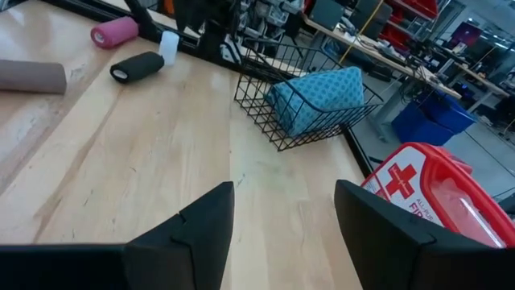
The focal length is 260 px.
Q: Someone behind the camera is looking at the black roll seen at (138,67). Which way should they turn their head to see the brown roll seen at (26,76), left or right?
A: Left.
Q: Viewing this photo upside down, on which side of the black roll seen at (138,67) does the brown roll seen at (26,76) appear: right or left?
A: Right.
